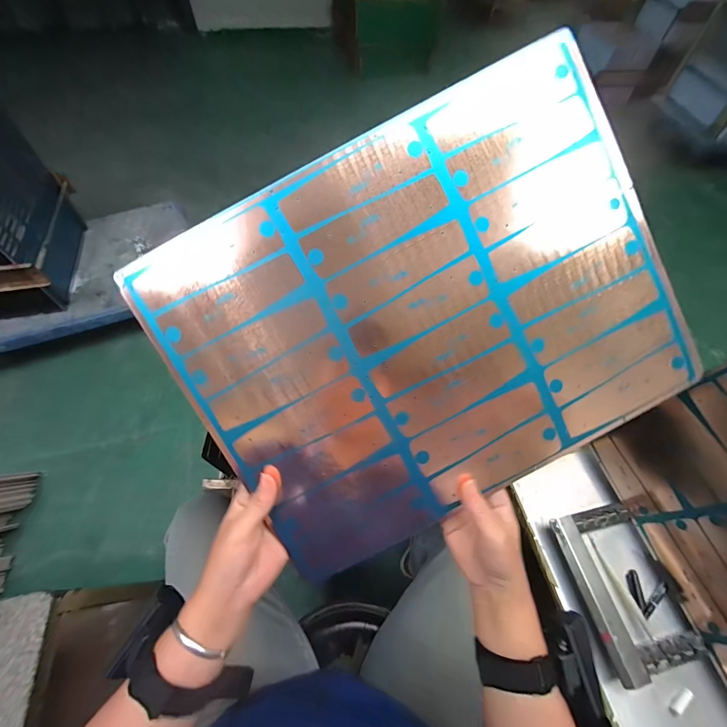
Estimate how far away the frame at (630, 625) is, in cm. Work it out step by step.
Edge pixels: (582, 512), (664, 670)
Actual size ≈ 25.4 cm
Size in the image = √((664 − 582)² + (670 − 512)²) = 178 px
Focal length ≈ 330 px
Distance from the camera = focal length × actual size / size in the image = 330 × 25.4 / 178 = 47.1 cm
